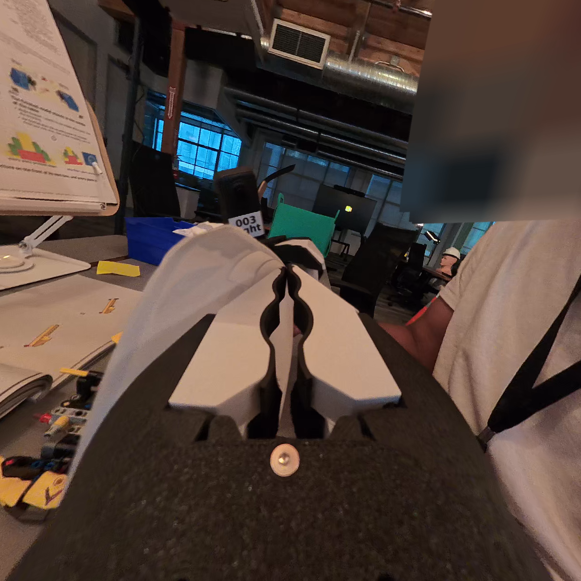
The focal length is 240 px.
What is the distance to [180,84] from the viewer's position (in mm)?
3794

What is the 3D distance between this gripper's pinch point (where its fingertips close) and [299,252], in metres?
0.042

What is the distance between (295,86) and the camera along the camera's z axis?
4668 millimetres

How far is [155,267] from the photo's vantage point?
634 millimetres

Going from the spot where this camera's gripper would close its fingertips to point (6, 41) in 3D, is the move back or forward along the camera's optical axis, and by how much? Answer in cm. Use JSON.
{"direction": "forward", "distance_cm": 20.8}

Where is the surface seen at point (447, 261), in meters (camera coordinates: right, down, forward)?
(2.322, -0.432, 3.607)

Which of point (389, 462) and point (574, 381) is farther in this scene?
point (574, 381)

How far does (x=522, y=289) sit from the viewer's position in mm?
255

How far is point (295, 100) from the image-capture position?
16.119ft

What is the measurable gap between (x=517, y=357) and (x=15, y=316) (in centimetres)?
59.3

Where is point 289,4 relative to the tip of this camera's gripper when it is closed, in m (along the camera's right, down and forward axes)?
(-0.010, -3.835, 3.130)

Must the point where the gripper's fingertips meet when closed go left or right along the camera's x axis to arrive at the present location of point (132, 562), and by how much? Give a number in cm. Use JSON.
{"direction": "left", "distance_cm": 2.4}

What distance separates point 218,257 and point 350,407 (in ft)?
0.253

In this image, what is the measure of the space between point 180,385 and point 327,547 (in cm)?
4.9

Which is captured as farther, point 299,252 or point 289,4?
point 289,4

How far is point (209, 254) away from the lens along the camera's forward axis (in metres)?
0.102

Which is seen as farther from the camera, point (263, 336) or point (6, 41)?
point (6, 41)

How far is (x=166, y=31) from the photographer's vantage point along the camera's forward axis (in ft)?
2.332

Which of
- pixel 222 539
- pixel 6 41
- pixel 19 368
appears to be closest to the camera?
pixel 222 539

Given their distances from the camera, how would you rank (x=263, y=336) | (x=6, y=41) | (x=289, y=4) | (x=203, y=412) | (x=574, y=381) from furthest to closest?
(x=289, y=4) → (x=6, y=41) → (x=574, y=381) → (x=263, y=336) → (x=203, y=412)

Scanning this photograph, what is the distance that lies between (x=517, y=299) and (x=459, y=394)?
0.124 meters

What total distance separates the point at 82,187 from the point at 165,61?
6.311m

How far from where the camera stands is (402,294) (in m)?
4.215

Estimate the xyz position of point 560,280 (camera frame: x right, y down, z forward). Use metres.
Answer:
(0.252, -0.009, 0.228)

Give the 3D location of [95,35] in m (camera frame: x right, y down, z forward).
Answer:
(-2.927, -3.815, 3.652)

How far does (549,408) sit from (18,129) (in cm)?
73.1

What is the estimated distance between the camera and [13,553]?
0.144 metres
